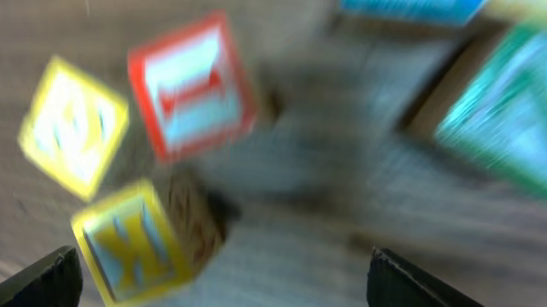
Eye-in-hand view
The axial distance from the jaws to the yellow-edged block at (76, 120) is 1in.
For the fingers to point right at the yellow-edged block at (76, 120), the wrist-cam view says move up.
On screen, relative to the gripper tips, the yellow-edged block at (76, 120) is higher.
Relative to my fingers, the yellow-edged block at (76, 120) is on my left.
